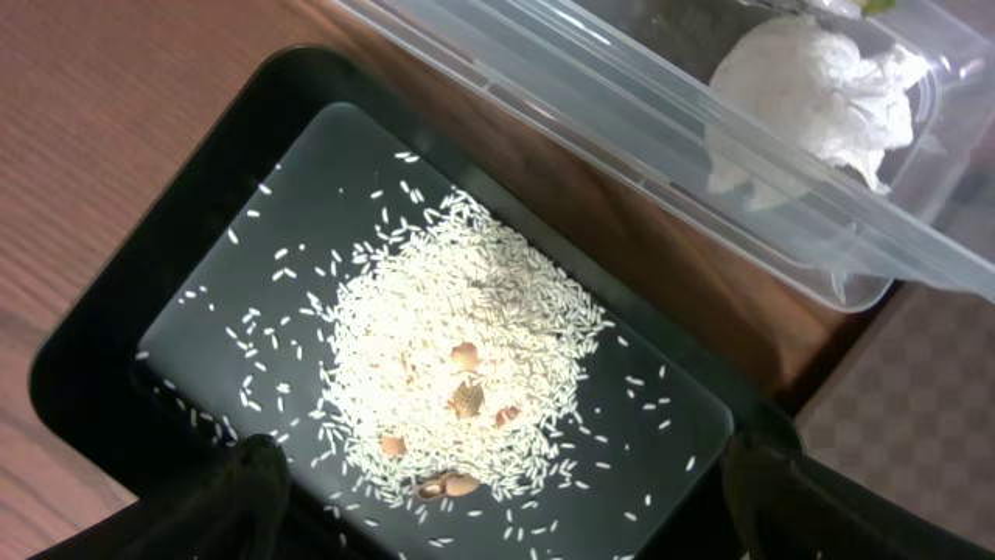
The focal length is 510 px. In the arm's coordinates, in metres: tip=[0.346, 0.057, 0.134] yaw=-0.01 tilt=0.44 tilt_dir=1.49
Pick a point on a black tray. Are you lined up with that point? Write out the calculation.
Black tray: at (90, 406)
Where the gripper would land: (487, 350)
Offset right in the image ≈ -0.171 m
Offset up in the image ≈ -0.024 m
Image right, in the arm's axes = (cos(yaw), sin(yaw)) = (cos(-0.01), sin(-0.01)) = (1.000, -0.010)
Image up, in the arm's axes = (-sin(yaw), cos(yaw)) = (0.010, 1.000)
Move = offset right × image right + offset up × image up = -0.171 × (1.000, -0.010) + (-0.024) × (0.010, 1.000) = (-0.171, -0.022) m
New position = tip + move = (0.346, 0.057) + (-0.171, -0.022) = (0.175, 0.035) m
Distance to move = √((-0.171)² + (-0.022)²) = 0.172 m
Lined up (within 0.02 m)? 0.172 ≥ 0.02, so no
